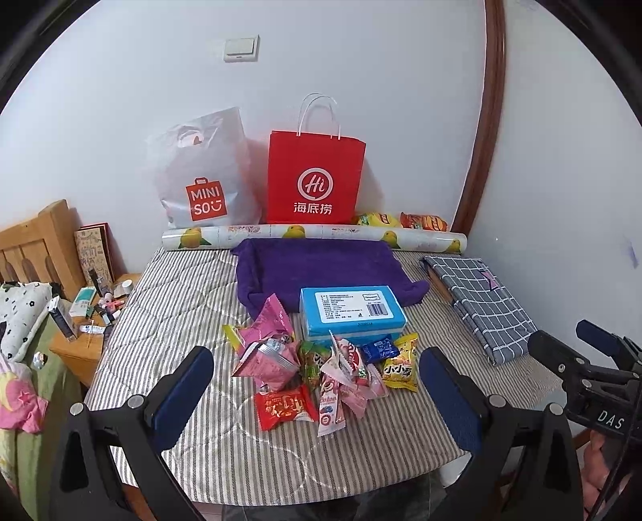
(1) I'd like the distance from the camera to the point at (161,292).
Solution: 42.2cm
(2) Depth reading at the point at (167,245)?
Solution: 51.2cm
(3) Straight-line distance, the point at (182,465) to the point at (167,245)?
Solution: 48.0cm
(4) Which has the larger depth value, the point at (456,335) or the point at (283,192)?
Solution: the point at (283,192)
